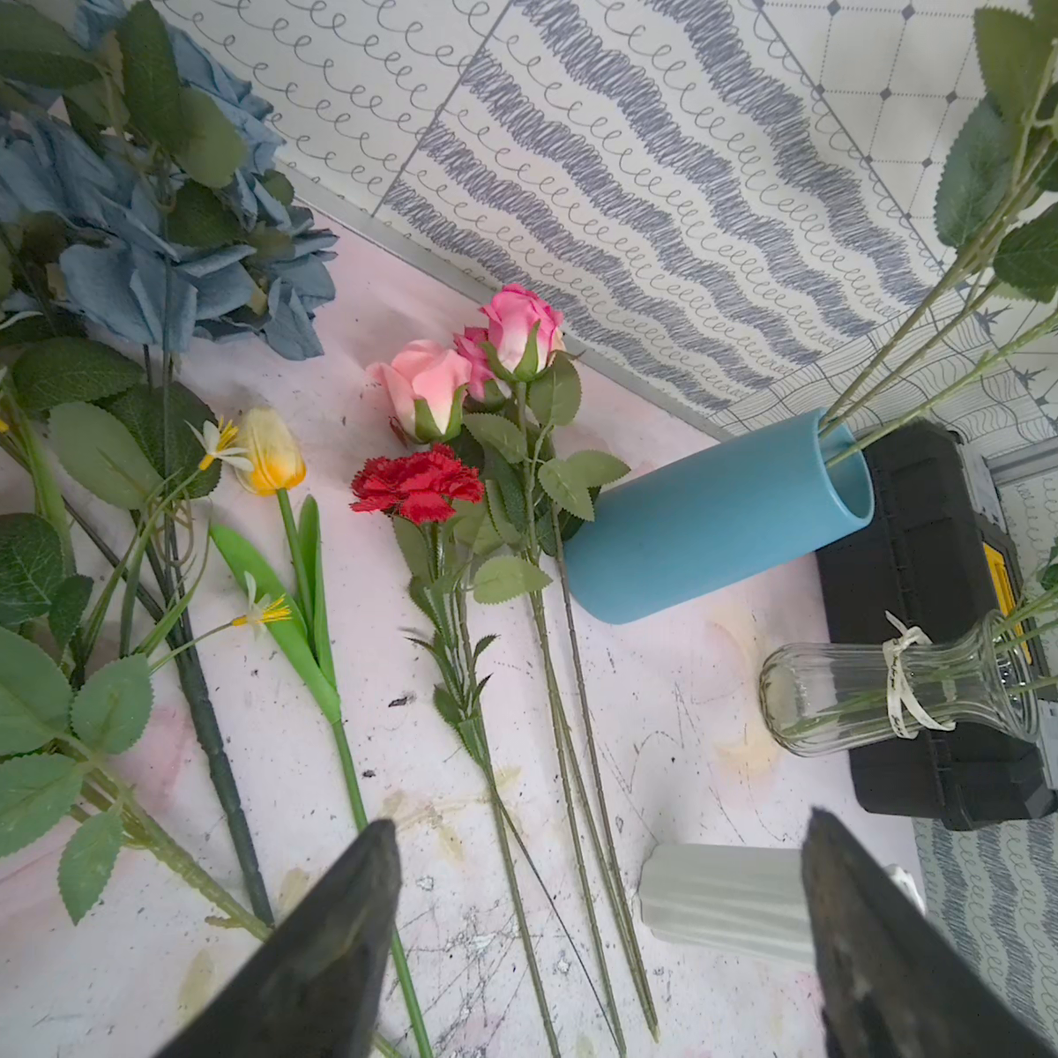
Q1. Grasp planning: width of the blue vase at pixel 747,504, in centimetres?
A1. 8.2

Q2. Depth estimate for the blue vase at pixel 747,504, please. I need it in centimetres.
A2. 35.3

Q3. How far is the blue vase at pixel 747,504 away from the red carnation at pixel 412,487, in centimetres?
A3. 19.3

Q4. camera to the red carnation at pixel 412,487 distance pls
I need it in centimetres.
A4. 32.6

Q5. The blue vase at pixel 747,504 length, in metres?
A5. 0.214

